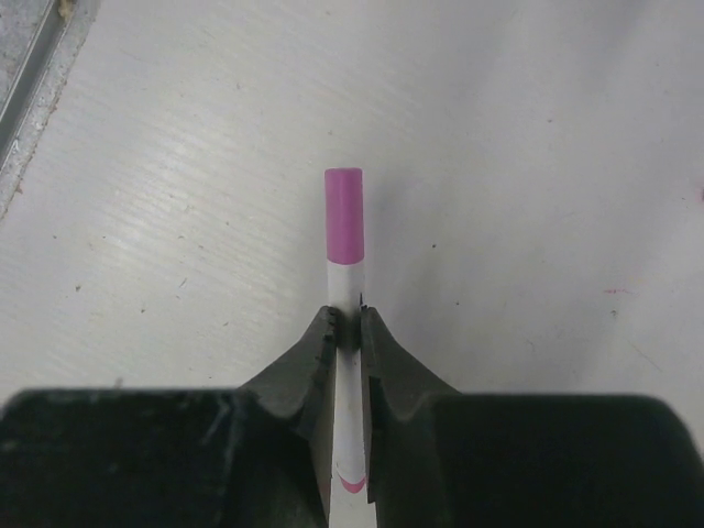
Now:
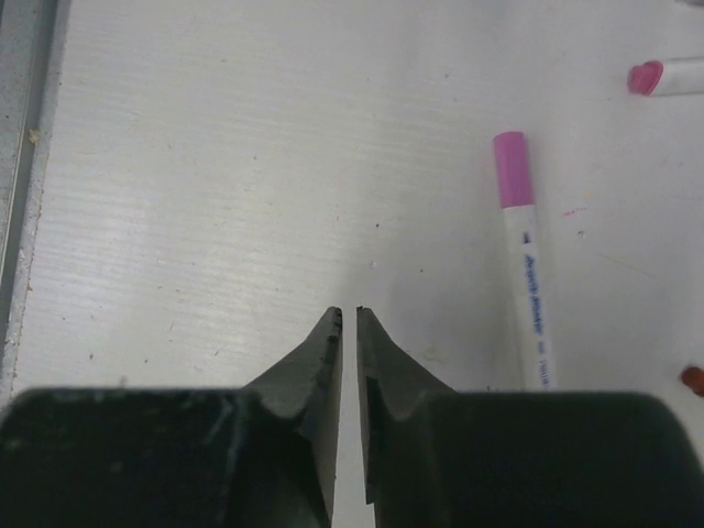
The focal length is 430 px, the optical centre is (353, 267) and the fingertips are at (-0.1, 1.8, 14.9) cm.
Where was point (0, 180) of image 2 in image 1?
[10, 48]
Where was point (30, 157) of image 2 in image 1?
[52, 33]
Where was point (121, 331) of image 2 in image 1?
[122, 271]
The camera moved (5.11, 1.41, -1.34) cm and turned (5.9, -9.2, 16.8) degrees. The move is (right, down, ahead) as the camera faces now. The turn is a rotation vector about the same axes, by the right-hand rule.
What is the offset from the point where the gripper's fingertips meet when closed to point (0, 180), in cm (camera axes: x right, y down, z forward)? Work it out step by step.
Match in image 1: (10, 48)
Lens distortion: small
With the camera's turn undone = (10, 48) rotated by (-5.9, 9.2, -16.8) degrees = (85, 203)
Parallax in x = 85 - 0 = 85 px
Pixels from centre = 85 - 353 = -268 px
Depth = (focal length · move right - pixels from centre · move ahead) / parallax = (430 · 5.11 - (-268) · (-1.34)) / 85 = (2197.3 - 359.12) / 85 = 1838.18 / 85 = 21.6 cm
Right of the camera ≈ -18.0 cm
Down from the camera ≈ -4.4 cm
Offset = (right, down, depth) - fingertips = (-18.0, -4.4, 21.6) - (-0.1, 1.8, 14.9) = (-17.9, -6.2, 6.7) cm
Would closing now pinch that exact spot? no
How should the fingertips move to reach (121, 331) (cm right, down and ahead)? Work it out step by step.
Match in image 1: (122, 271)
Lens distortion: small
With the camera's turn undone = (122, 271) rotated by (-5.9, 9.2, -16.8) degrees = (218, 367)
Parallax in x = 218 - 121 = 97 px
Pixels from centre = 218 - 353 = -135 px
Depth = (focal length · move right - pixels from centre · move ahead) / parallax = (430 · 5.11 - (-135) · (-1.34)) / 97 = (2197.3 - 180.9) / 97 = 2016.4 / 97 = 20.8 cm
Right of the camera ≈ -11.4 cm
Down from the camera ≈ 3.2 cm
Offset = (right, down, depth) - fingertips = (-11.4, 3.2, 20.8) - (-0.1, 1.8, 14.9) = (-11.3, 1.4, 5.9) cm
Would closing now pinch that exact spot? no
